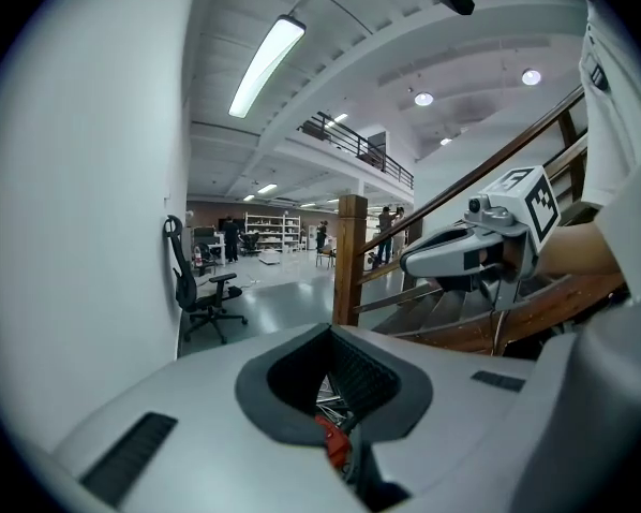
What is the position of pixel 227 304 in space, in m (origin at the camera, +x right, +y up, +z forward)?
(-1.283, -0.670, 2.050)

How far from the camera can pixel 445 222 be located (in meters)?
1.646

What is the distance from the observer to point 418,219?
75.2cm

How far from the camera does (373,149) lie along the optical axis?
437.6 cm

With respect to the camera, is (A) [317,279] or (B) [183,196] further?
(A) [317,279]

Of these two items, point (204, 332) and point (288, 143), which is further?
point (288, 143)

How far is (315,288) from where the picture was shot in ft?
9.668

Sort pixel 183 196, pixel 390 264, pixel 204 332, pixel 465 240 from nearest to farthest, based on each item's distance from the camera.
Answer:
1. pixel 465 240
2. pixel 390 264
3. pixel 204 332
4. pixel 183 196

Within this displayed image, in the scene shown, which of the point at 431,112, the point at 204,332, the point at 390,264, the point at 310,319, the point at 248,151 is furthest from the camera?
the point at 431,112

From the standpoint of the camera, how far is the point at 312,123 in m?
2.793

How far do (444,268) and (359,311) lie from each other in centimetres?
107.1

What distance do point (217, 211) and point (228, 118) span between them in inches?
158.19

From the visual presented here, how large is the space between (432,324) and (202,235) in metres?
5.487

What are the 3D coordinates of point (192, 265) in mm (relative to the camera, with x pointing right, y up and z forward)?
(-1914, -155, 2079)

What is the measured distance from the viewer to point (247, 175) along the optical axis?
12.098 ft

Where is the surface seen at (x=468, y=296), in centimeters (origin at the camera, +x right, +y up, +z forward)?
(113.6, -32.6, 96.2)

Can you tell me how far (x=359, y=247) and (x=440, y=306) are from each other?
87.7 cm

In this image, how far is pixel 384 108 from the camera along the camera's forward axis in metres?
3.589

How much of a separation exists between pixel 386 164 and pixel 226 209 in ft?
18.593

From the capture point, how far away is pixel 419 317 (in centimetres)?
119.7

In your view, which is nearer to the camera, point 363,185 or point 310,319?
point 310,319

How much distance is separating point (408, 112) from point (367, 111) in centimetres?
164.7

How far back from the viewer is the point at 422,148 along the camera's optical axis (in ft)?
18.364
